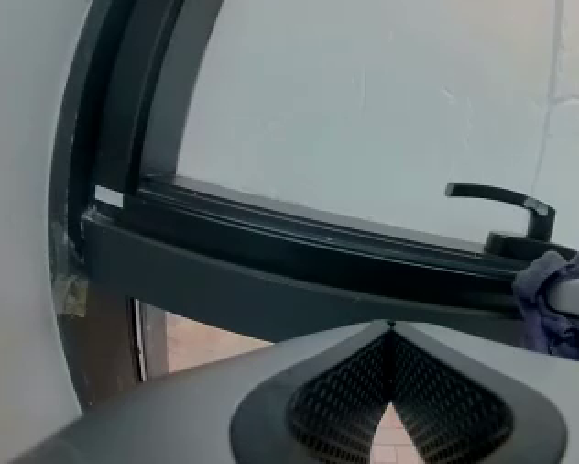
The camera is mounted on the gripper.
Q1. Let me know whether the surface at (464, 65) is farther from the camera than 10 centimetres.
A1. Yep

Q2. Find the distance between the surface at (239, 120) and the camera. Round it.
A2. 29 centimetres

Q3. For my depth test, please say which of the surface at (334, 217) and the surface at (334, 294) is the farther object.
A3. The surface at (334, 217)

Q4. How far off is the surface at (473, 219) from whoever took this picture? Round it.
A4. 25 centimetres

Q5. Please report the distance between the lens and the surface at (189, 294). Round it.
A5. 26 centimetres

